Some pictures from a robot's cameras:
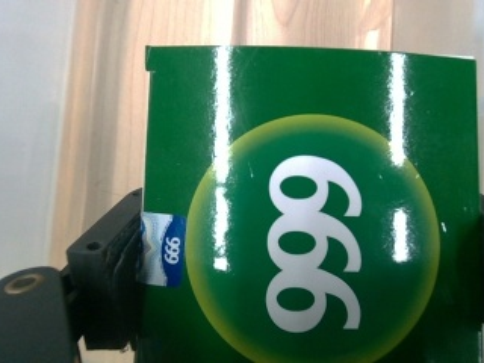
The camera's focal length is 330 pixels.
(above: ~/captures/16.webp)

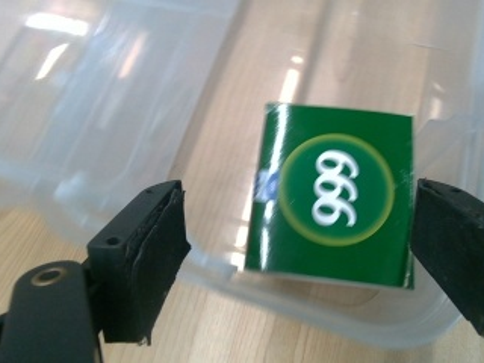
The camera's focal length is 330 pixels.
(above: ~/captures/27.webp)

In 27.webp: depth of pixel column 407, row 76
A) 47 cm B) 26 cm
B)
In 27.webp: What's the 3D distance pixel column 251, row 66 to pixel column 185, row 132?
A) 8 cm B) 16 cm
A)
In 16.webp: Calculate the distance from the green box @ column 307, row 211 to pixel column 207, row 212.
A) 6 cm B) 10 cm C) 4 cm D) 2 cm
D)
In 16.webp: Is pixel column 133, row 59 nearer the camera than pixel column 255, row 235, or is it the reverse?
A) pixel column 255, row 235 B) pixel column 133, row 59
A)
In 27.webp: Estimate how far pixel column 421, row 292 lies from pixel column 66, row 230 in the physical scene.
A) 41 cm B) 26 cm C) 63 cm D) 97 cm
B)
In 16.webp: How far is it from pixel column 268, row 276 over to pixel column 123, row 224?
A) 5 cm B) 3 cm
B)
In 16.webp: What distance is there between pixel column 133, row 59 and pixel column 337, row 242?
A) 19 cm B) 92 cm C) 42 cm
A)
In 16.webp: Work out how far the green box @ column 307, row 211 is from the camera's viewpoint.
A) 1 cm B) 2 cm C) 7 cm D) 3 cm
C)
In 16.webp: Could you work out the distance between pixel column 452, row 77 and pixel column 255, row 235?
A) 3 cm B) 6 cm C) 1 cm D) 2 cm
B)
